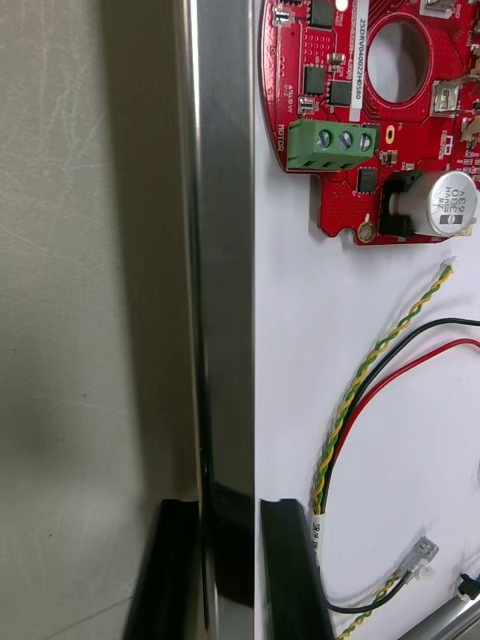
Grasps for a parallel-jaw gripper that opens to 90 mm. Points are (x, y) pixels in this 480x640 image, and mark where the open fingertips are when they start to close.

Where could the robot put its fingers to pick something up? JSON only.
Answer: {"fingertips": [[313, 216], [329, 76]]}

